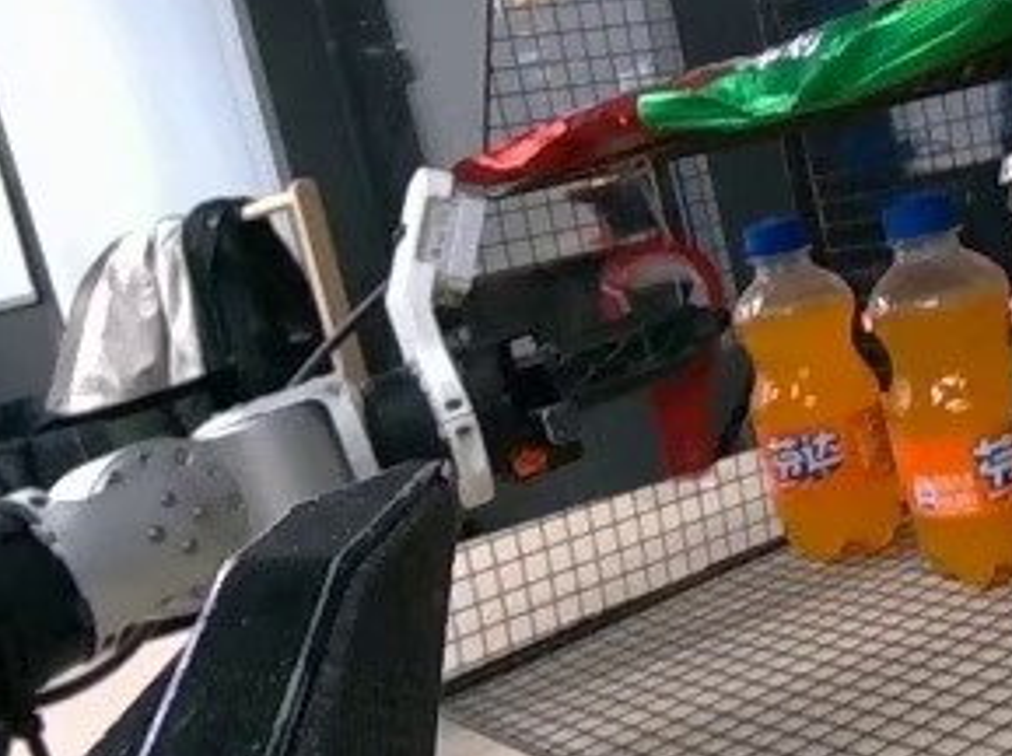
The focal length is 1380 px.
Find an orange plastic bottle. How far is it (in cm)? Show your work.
Location: (817, 404)
Edge pixels: (780, 217), (844, 554)
Size in pixels = √((844 - 780)² + (554 - 217)²) = 343 px
Physical size ≈ 15.8 cm
Distance = focal length × physical size / size in pixels = 1380 × 15.8 / 343 = 63.6 cm
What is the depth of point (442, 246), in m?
0.469
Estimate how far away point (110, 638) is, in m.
0.404
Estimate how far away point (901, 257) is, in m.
0.545
